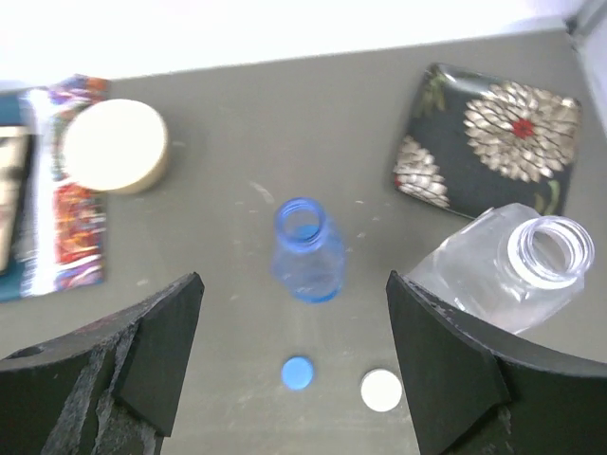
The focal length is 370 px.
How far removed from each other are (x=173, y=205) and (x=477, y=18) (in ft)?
1.62

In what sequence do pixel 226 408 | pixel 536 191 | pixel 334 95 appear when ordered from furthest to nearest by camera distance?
1. pixel 334 95
2. pixel 536 191
3. pixel 226 408

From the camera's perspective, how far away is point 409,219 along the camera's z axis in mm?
445

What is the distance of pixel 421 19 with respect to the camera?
51.4cm

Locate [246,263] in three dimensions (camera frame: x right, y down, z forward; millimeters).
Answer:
(-68, 38, 441)

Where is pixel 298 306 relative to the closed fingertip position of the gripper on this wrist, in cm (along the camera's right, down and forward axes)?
(-0.2, 6.6, 27.3)

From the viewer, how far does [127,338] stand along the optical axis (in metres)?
0.09

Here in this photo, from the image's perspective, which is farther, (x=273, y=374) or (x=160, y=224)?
(x=160, y=224)

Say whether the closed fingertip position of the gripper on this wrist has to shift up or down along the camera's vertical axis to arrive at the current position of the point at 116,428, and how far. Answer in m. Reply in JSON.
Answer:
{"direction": "down", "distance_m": 0.023}

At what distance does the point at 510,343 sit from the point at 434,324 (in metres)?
0.02

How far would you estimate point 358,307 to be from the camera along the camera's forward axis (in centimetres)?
41.8

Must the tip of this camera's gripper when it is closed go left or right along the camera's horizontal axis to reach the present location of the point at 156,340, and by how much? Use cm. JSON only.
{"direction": "left", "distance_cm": 3.7}

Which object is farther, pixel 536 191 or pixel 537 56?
pixel 537 56

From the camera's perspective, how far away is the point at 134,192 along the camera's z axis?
17.70 inches

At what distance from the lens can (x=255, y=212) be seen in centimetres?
46.0

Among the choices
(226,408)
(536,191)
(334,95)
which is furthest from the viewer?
(334,95)

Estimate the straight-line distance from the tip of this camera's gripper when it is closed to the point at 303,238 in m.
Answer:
0.08

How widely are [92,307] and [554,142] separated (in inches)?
23.25

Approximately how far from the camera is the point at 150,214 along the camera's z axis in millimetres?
467

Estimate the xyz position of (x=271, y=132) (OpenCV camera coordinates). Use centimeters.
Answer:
(-4.2, -13.0, 49.2)

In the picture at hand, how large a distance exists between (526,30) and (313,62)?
30.9cm

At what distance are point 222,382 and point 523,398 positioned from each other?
39.0 centimetres

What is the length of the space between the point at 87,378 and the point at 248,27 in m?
0.54

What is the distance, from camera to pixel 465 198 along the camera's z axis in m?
0.44

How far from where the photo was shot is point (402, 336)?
128 millimetres

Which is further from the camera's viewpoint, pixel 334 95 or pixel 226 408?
pixel 334 95

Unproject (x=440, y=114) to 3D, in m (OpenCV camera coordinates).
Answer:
(0.176, -0.149, 0.473)
